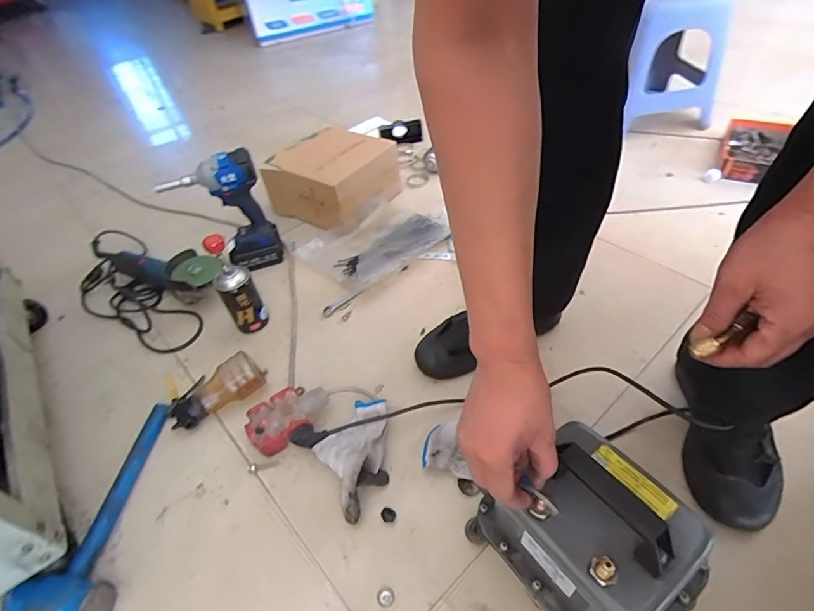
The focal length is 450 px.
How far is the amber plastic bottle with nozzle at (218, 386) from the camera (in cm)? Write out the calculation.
Edges: (172, 427), (259, 366)
Actual size across the line of sight ~ 17.6 cm
Apparent size = sqrt((259 - 172)**2 + (427 - 366)**2) = 106 px
Distance from the camera = focal length * actual size / apparent size = 450 * 17.6 / 106 = 74.7 cm
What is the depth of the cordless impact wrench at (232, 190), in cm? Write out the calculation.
Edges: (211, 155), (253, 271)
Actual size across the line of sight ~ 25.2 cm
Apparent size = sqrt((253 - 211)**2 + (271 - 155)**2) = 123 px
Distance from the camera = focal length * actual size / apparent size = 450 * 25.2 / 123 = 92.2 cm
